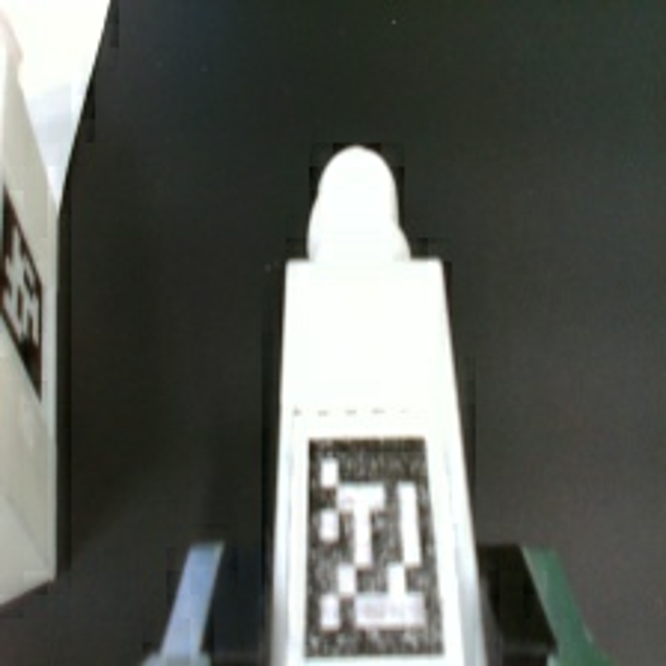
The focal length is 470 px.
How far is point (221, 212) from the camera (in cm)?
13.4
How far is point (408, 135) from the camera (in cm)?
14.9
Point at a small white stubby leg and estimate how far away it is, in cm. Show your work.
Pixel: (367, 388)
Opposite edges: (280, 405), (456, 405)
Apparent span = 456 − 280 = 176 px
Real span ≈ 2.7 cm
Depth = focal length × real span / apparent span = 470 × 2.7 / 176 = 7.2 cm
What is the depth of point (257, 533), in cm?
10.2
